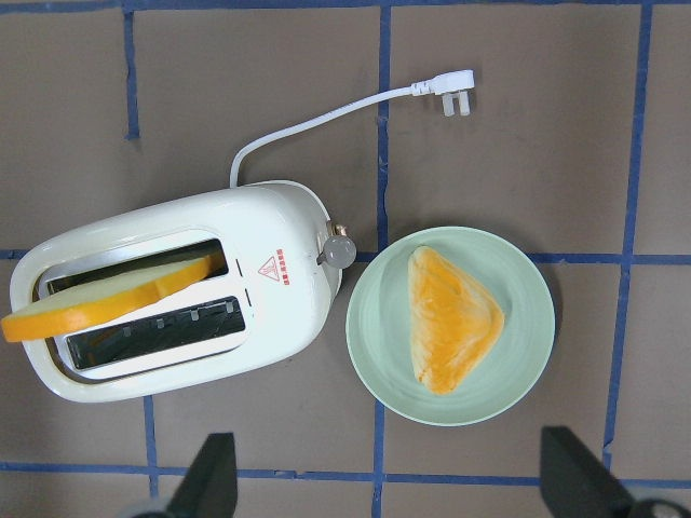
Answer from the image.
Distance between end-effector fingertips and the toaster at pixel (104, 356) in inches? Tell me briefly.
Around 11.7 inches to the toaster at pixel (104, 356).
